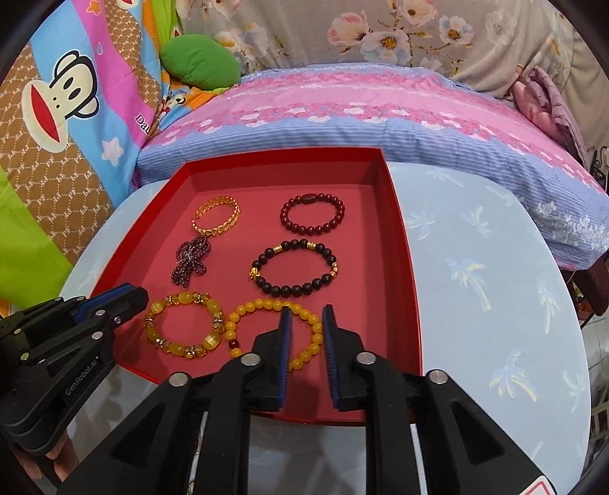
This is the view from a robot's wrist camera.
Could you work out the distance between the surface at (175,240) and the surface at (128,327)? 4.3 inches
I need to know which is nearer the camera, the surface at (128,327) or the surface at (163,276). The surface at (128,327)
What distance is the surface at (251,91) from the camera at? 22.4 inches
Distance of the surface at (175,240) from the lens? 9.2 inches
